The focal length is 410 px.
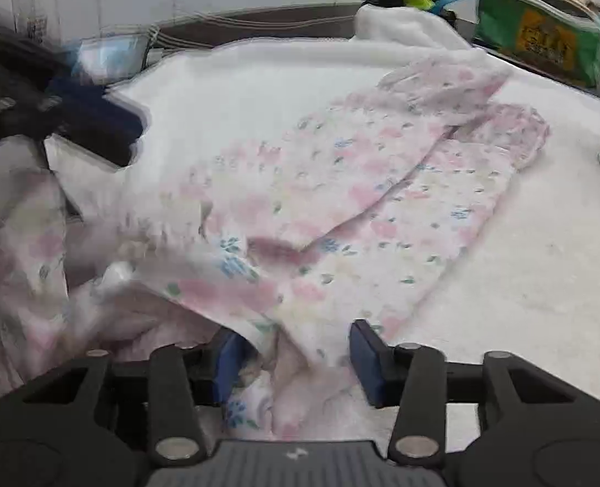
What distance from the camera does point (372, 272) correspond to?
8.12 inches

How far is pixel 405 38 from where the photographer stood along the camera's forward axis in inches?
20.84

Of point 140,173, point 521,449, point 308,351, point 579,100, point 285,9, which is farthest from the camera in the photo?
point 285,9

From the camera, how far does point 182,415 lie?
65 millimetres

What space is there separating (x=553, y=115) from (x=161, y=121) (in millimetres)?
463

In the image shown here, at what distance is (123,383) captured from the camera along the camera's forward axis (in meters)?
0.079

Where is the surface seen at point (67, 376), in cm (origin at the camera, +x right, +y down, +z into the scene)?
(-5.0, 2.9, 7.4)

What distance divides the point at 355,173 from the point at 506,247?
0.110m

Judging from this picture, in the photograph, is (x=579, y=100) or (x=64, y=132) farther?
(x=579, y=100)

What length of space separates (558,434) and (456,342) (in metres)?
0.135

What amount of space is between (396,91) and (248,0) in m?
2.060

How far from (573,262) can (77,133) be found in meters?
0.298

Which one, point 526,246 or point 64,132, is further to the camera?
point 526,246

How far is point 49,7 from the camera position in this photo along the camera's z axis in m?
0.445

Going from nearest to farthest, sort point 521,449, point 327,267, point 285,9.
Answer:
point 521,449, point 327,267, point 285,9

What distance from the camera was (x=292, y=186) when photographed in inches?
9.82

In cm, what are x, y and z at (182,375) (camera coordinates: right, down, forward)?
(-2.4, 2.7, 7.8)

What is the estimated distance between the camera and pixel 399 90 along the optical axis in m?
0.352

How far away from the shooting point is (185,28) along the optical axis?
2.086ft

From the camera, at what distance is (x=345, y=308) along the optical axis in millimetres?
179

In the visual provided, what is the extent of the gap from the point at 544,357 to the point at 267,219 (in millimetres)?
160

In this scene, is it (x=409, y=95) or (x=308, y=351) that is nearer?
(x=308, y=351)

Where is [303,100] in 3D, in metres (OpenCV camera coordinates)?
(0.003, -0.140, 0.383)
